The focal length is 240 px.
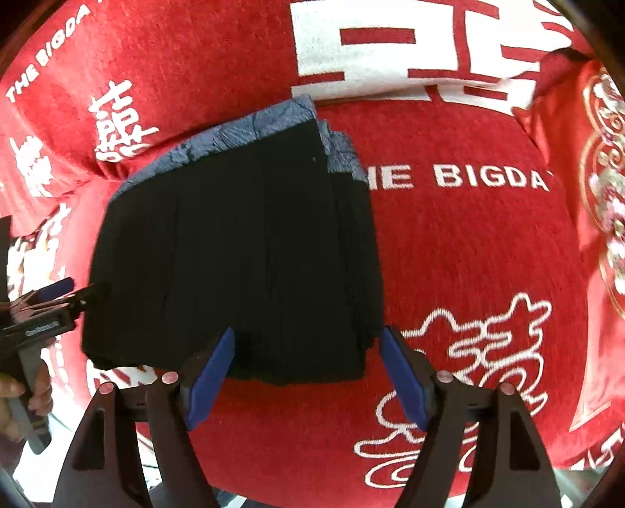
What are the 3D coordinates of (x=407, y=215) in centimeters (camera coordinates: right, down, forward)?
(8.2, -4.0, 18.5)

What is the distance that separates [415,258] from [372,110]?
0.560 ft

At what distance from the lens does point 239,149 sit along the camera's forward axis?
0.17m

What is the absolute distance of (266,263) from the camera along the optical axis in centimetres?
14.6

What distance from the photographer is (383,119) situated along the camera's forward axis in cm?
21.4

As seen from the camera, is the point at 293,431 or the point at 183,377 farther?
the point at 293,431

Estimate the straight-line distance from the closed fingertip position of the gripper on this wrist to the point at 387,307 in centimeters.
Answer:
7.3

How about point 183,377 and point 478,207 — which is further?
point 478,207

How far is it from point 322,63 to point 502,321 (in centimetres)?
29.7

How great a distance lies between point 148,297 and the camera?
158 mm

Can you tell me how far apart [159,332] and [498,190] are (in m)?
0.32

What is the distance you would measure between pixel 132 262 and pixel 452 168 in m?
0.30

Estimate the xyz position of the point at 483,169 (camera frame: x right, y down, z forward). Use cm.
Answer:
(17.2, -9.2, 17.8)

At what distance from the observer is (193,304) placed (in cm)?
14.9

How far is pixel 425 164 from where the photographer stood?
0.19 m

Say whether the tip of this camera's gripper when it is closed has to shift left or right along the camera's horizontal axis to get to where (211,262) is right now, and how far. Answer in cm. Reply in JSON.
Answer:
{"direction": "left", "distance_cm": 6.7}

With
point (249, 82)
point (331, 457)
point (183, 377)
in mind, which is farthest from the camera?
point (249, 82)

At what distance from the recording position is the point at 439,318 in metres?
0.16

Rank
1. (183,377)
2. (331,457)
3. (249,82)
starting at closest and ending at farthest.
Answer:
(183,377) < (331,457) < (249,82)

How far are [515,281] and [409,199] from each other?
121mm

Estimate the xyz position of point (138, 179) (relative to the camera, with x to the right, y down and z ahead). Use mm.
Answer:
(-183, -89, 199)

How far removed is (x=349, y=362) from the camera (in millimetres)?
125

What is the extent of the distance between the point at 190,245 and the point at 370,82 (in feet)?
0.80

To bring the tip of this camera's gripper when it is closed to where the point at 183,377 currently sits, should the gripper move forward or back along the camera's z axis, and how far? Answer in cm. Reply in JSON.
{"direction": "back", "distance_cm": 5.8}

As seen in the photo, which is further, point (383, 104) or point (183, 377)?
point (383, 104)

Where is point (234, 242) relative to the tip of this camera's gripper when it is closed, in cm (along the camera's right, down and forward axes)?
(-5.0, -5.0, 2.5)

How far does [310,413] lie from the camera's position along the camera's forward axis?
16.2cm
